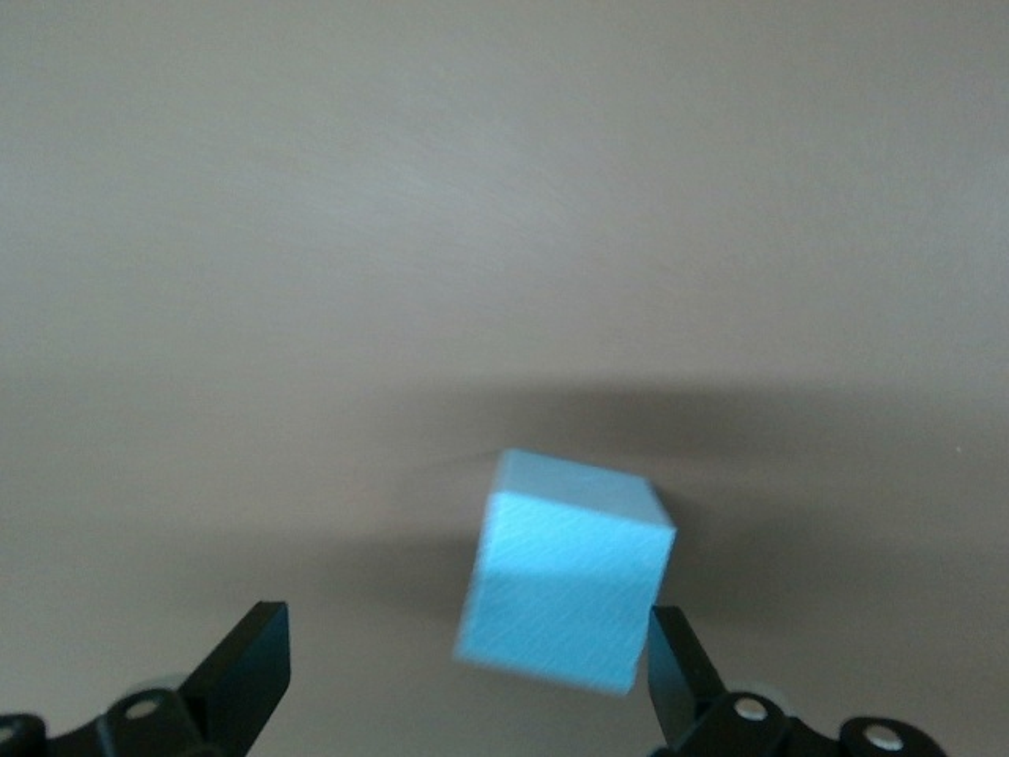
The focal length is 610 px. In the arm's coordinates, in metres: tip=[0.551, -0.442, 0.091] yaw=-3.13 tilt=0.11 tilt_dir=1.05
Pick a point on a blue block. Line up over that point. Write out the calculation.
Blue block: pixel (566, 571)
Where the gripper would land: (479, 576)
Error right in the picture ~ 0.027 m
Error up in the picture ~ 0.002 m
Picture right, in the arm's axes = (cos(yaw), sin(yaw)) = (cos(-3.13), sin(-3.13)) = (-1.000, -0.012)
Picture up, in the arm's axes = (-sin(yaw), cos(yaw)) = (0.012, -1.000)
Move = error right * picture right + error up * picture up = 0.027 * (-1.000, -0.012) + 0.002 * (0.012, -1.000) = (-0.027, -0.002) m
New position = tip + move = (0.551, -0.442) + (-0.027, -0.002) = (0.524, -0.444) m
Length of the move = sqrt((-0.027)**2 + (-0.002)**2) = 0.027 m
Already lined up (within 0.02 m)? 0.027 >= 0.02, so no
